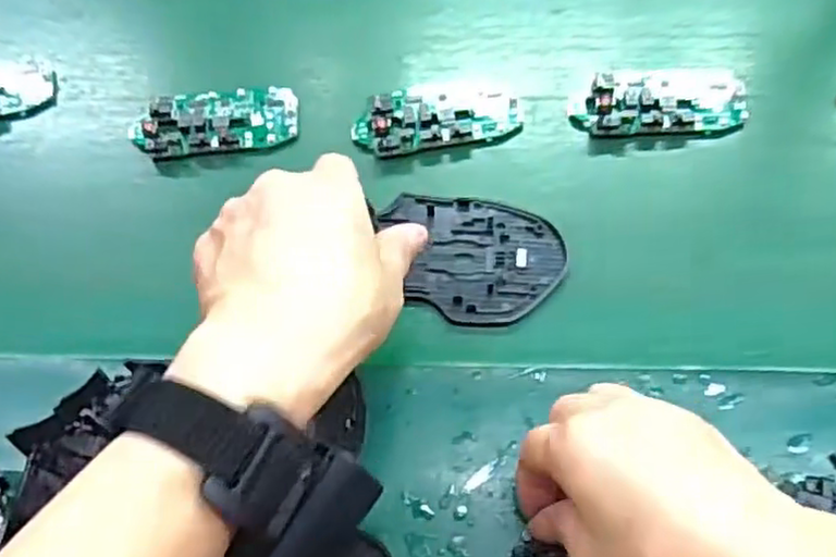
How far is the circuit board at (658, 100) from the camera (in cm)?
43.1
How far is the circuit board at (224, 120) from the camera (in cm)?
44.0
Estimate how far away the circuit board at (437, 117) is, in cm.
43.0
